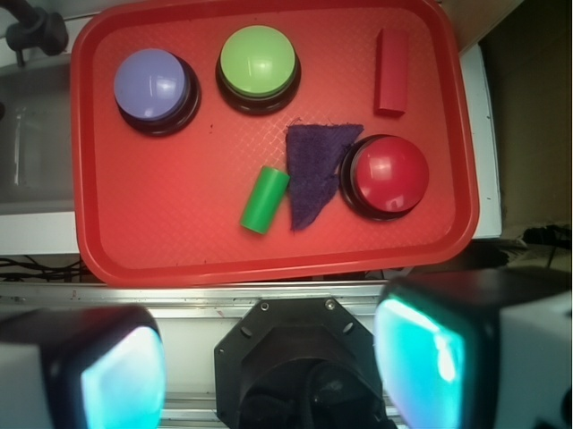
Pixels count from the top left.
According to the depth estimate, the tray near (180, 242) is 29 centimeters from the camera.
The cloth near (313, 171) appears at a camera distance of 28 centimeters.
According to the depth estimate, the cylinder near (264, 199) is 28 centimeters from the camera.
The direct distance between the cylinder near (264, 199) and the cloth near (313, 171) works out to 6 centimeters.
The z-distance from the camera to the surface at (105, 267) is 28 centimeters.
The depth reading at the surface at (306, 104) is 30 centimeters.
